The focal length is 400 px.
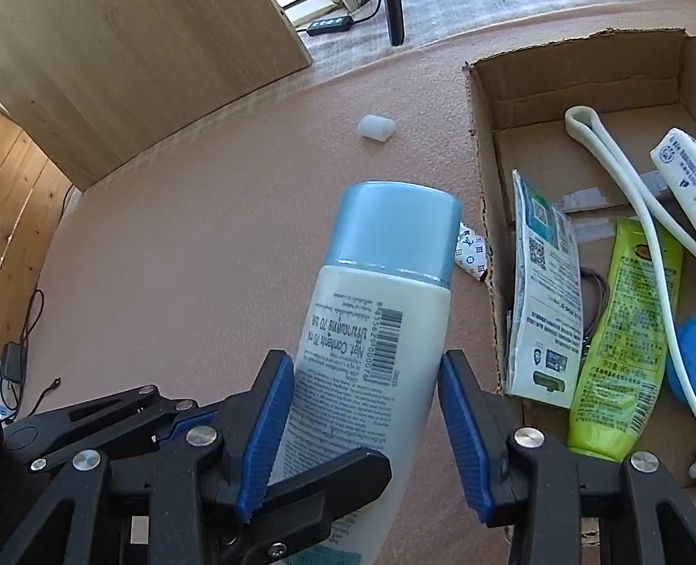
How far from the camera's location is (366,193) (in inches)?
4.71

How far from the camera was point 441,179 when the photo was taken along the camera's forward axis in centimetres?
26.3

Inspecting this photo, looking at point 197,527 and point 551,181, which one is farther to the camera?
point 551,181

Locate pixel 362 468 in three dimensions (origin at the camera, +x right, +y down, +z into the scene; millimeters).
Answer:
(3, 50, 98)

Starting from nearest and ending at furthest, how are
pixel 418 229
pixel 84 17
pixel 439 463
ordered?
1. pixel 418 229
2. pixel 439 463
3. pixel 84 17

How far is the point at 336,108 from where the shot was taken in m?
0.346

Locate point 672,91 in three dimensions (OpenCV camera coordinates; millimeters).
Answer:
(219, -125, 180)

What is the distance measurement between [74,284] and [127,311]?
0.601 ft

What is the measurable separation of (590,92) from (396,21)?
221 mm

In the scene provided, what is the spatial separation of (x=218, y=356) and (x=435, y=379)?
22.4 cm

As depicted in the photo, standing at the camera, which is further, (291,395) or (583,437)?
(583,437)

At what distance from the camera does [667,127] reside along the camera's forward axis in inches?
7.26

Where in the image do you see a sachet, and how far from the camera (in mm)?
(545, 306), 156 mm

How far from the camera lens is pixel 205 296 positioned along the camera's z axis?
0.328m

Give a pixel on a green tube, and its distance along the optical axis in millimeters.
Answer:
[621, 325], 159 millimeters

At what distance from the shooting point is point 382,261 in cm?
11.3

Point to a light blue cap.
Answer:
(394, 233)

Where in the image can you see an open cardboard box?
[492, 170]

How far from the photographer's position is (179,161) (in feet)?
1.457

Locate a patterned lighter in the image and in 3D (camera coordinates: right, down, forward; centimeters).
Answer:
(470,255), at (7.0, -1.5, 22.2)

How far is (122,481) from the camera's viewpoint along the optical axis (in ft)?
0.223

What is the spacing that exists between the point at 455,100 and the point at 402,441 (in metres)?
0.267
